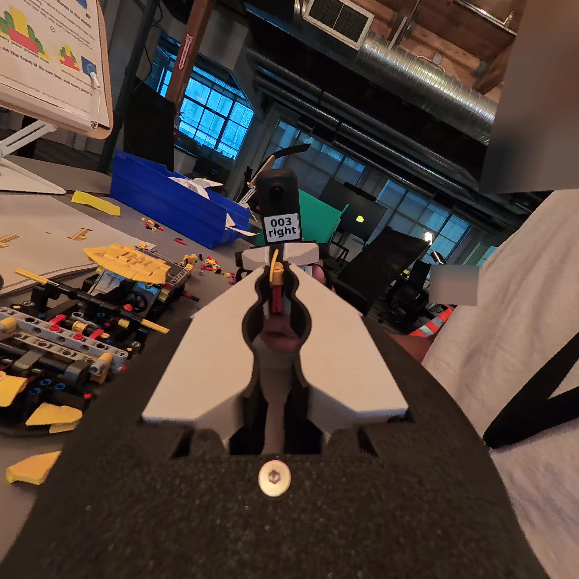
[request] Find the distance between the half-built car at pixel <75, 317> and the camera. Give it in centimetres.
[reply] 20.3 centimetres
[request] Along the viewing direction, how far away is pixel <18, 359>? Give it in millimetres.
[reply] 156 millimetres
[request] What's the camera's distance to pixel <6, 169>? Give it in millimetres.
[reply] 448 millimetres
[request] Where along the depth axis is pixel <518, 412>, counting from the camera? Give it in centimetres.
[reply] 21.5 centimetres
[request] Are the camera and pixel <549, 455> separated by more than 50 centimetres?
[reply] No
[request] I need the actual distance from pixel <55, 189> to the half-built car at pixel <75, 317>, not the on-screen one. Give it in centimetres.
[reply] 42.9 centimetres
